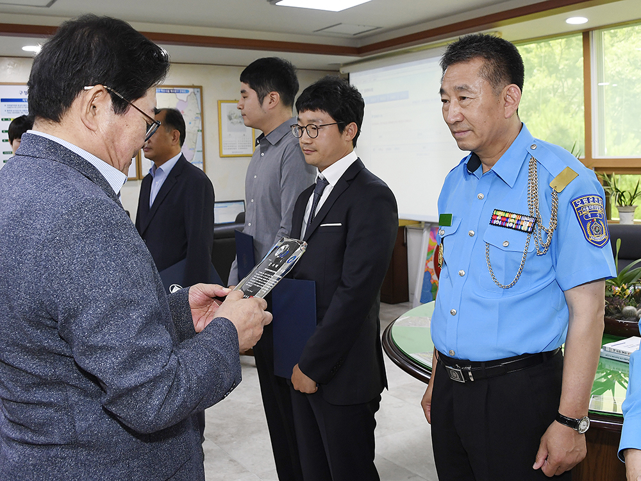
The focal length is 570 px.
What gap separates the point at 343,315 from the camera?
1866 mm

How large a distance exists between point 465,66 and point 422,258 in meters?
4.42

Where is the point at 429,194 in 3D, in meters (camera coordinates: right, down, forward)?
(1.13, -0.48, 5.91)

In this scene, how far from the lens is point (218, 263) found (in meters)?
4.51

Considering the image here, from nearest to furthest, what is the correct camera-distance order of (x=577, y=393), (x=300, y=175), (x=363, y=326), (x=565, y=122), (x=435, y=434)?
1. (x=577, y=393)
2. (x=435, y=434)
3. (x=363, y=326)
4. (x=300, y=175)
5. (x=565, y=122)

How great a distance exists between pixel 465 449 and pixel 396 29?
5.28m

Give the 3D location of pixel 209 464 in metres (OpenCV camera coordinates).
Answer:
(-0.55, 1.12, 2.83)

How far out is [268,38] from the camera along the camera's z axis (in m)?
5.91

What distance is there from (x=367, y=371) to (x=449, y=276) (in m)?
0.55

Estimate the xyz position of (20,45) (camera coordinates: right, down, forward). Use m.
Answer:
(-2.79, -1.81, 5.26)

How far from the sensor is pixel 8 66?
5.79m

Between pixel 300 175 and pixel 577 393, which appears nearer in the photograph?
pixel 577 393

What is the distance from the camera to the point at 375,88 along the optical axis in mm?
6373

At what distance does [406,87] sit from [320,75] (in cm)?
178

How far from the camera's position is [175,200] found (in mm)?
2765

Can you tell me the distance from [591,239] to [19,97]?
6.05m

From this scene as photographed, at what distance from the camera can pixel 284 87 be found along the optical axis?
2.60m

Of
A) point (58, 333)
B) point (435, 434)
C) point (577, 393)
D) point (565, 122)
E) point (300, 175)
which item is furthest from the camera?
point (565, 122)

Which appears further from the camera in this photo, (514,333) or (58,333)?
(514,333)

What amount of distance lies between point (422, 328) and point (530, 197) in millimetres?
963

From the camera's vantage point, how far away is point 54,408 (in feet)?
3.07

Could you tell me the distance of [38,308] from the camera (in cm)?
87

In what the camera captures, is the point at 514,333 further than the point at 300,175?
No
